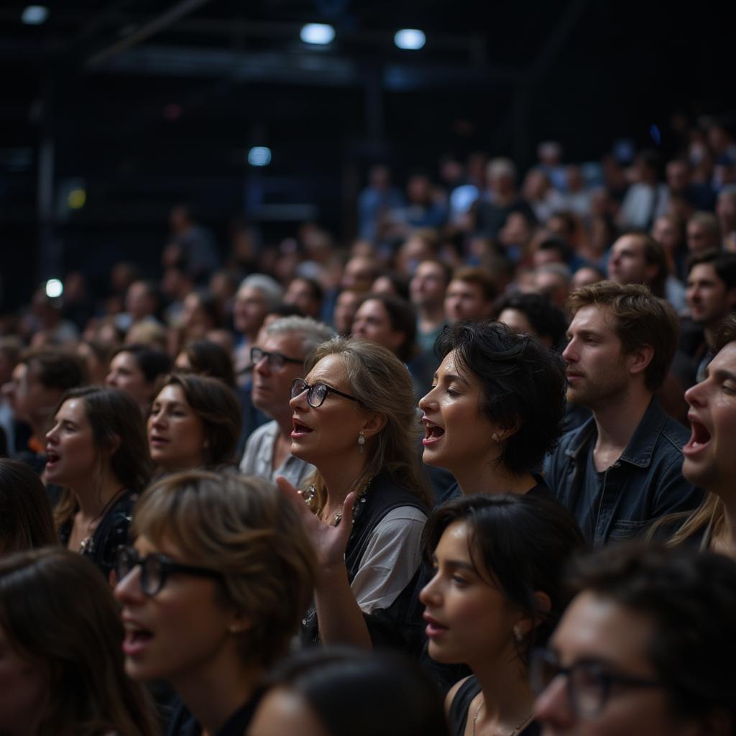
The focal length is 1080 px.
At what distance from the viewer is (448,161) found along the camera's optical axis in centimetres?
1329

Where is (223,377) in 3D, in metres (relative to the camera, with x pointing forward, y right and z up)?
(5.14, -0.69, -0.05)

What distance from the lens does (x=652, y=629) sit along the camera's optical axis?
1.52 m

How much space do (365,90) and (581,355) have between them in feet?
33.2

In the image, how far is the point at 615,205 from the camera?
971cm

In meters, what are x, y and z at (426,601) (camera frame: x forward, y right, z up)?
(2.24, 0.12, -0.49)

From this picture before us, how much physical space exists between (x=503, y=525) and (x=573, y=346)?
148 cm

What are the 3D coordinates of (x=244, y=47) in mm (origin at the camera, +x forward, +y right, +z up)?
(12398, -1424, 3687)

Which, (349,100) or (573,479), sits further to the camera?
(349,100)

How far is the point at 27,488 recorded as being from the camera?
3164mm

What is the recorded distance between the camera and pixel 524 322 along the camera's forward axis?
4695mm

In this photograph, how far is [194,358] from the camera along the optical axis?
16.6 ft

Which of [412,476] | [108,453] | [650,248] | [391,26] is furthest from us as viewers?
[391,26]

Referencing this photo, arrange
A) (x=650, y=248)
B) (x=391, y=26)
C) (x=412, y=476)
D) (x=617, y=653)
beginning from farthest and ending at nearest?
(x=391, y=26), (x=650, y=248), (x=412, y=476), (x=617, y=653)

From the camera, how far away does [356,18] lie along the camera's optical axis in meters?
12.6

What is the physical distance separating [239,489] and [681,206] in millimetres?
6571

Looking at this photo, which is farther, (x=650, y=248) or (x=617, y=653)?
(x=650, y=248)

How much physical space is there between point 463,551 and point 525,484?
95 centimetres

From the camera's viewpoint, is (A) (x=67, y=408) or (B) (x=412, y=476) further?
(A) (x=67, y=408)

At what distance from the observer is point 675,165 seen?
8.70 metres

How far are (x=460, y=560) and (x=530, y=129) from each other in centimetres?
1167

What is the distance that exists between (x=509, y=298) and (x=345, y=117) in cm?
926

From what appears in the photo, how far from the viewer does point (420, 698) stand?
5.12 feet
